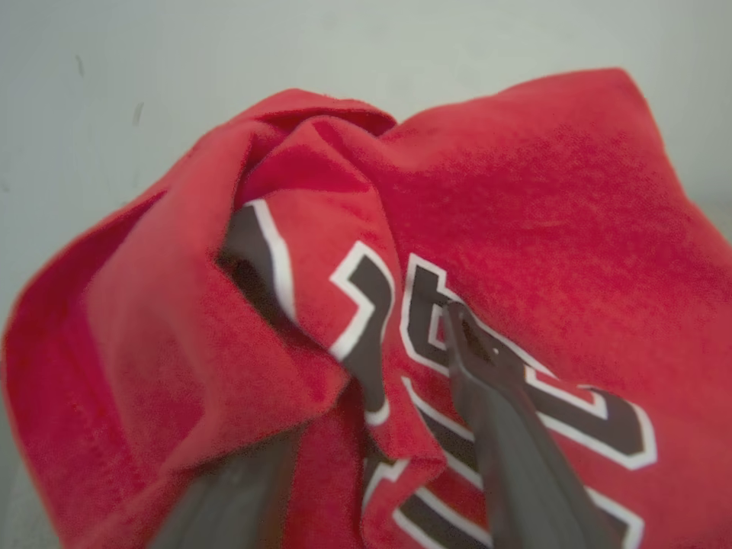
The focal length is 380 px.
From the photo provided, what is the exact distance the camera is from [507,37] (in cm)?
33.8

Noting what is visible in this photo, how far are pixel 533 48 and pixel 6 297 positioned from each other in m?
0.618

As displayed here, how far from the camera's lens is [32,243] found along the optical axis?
0.396 meters

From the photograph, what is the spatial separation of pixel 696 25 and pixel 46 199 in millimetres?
665

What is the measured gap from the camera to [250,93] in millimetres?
338

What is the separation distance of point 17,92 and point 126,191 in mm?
104

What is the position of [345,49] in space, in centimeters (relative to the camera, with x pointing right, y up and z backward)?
(-1.7, 19.0, -32.7)

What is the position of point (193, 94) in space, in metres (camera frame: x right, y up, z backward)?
(-0.144, 0.151, -0.331)

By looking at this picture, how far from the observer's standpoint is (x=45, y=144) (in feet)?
1.106

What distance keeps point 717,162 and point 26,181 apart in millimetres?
824

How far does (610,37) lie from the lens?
1.140 ft

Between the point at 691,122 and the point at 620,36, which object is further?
the point at 691,122

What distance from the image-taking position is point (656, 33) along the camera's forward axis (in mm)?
349

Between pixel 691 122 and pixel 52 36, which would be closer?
pixel 52 36

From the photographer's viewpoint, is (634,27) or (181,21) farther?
(634,27)

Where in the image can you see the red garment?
[560, 229]

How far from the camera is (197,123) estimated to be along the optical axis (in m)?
0.348

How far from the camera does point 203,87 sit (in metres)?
0.329
